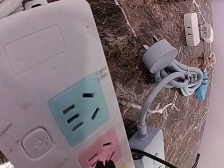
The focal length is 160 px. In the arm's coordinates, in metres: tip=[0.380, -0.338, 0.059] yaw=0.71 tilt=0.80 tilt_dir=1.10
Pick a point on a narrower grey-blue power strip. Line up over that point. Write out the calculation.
Narrower grey-blue power strip: at (150, 151)
Spot straight below the gripper: (93, 159)
Offset right in the picture ≈ 0.084 m
Offset up in the picture ≈ -0.036 m (measured parallel to the ground, though from here the point appears above the landing spot)
Picture right, in the arm's axes = (cos(yaw), sin(yaw)) = (cos(0.71), sin(0.71)) = (0.758, 0.652)
Picture up, in the arm's axes = (-sin(yaw), cos(yaw)) = (-0.652, 0.758)
Move = offset right · picture right + offset up · picture up = 0.084 · (0.758, 0.652) + (-0.036) · (-0.652, 0.758) = (0.087, 0.027) m
Goal = tip + move = (0.380, -0.338) + (0.087, 0.027) = (0.467, -0.311) m
Length of the move = √(0.087² + 0.027²) = 0.091 m
Lined up before the move (within 0.02 m)? 0.091 ≥ 0.02, so no
